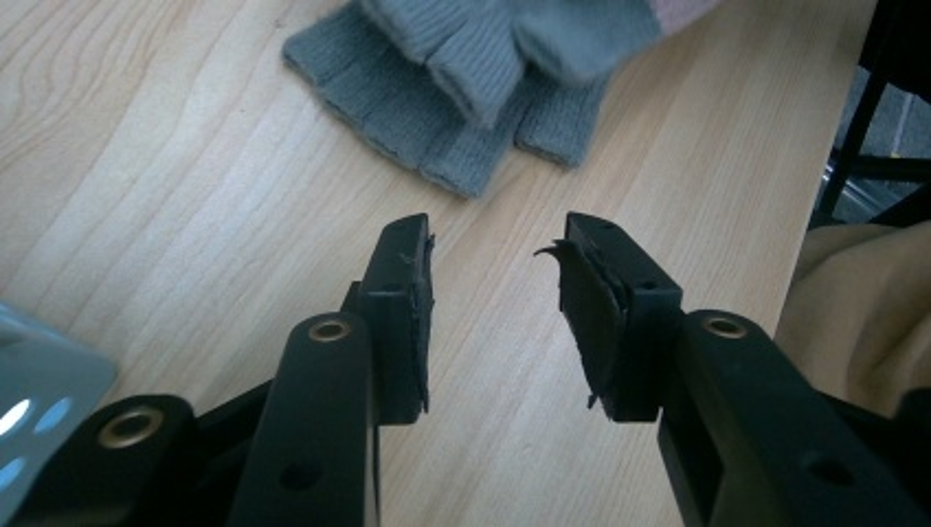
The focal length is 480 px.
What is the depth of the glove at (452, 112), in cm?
18.4
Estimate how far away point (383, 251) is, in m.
0.093
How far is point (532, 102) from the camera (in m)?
0.190
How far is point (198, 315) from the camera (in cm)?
14.8
